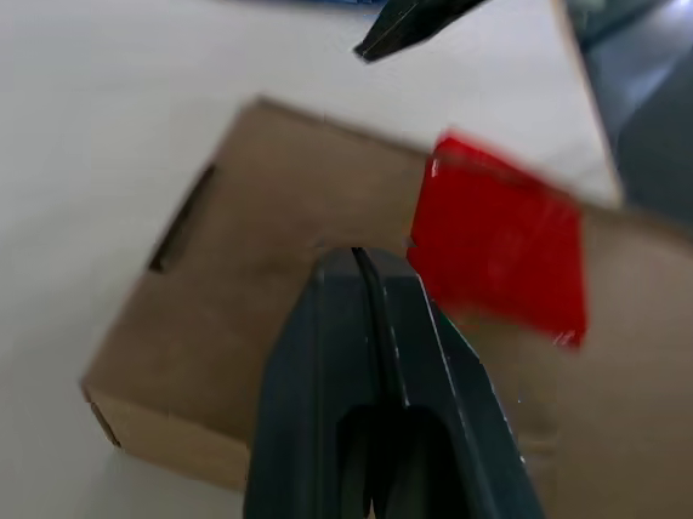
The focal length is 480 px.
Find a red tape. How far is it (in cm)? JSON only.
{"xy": [496, 240], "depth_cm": 10.6}
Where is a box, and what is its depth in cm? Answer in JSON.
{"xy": [288, 210], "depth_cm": 11.2}
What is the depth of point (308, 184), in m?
0.118
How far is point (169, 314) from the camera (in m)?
0.091
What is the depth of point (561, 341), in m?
0.097
